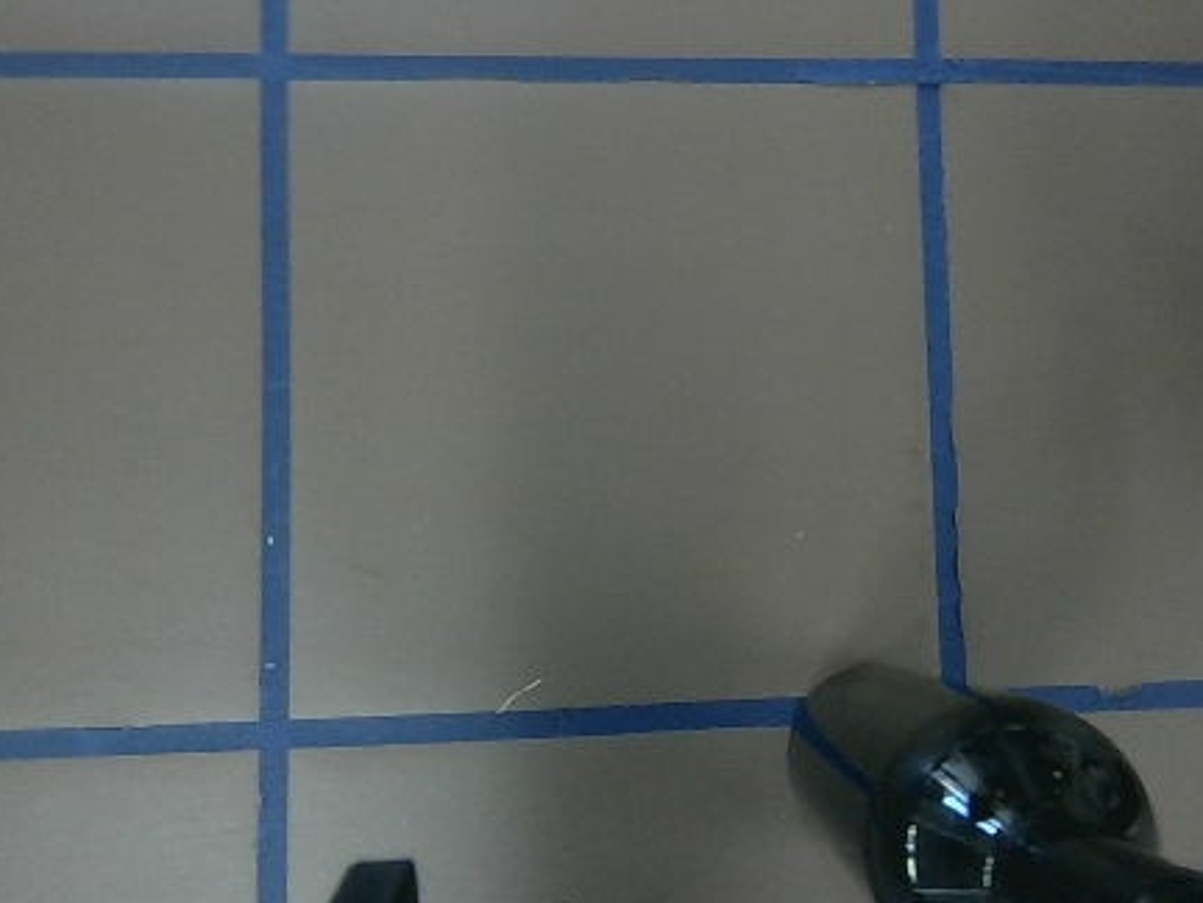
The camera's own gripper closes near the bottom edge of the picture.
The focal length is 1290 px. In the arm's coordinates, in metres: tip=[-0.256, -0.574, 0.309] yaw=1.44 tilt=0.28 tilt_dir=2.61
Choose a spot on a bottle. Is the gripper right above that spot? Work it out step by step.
Bottle: at (989, 820)
Where the gripper would land: (652, 711)
Gap right in the picture ≈ 0.069 m
Gap up in the picture ≈ -0.015 m
Picture right, in the arm's axes = (cos(yaw), sin(yaw)) = (cos(1.44), sin(1.44)) = (0.130, 0.991)
Picture up, in the arm's axes = (-sin(yaw), cos(yaw)) = (-0.991, 0.130)
Move = gap right × picture right + gap up × picture up = 0.069 × (0.130, 0.991) + (-0.015) × (-0.991, 0.130) = (0.024, 0.066) m
New position = tip + move = (-0.256, -0.574) + (0.024, 0.066) = (-0.232, -0.508) m
Length of the move = √(0.024² + 0.066²) = 0.070 m
Lined up (within 0.02 m)? 0.070 ≥ 0.02, so no
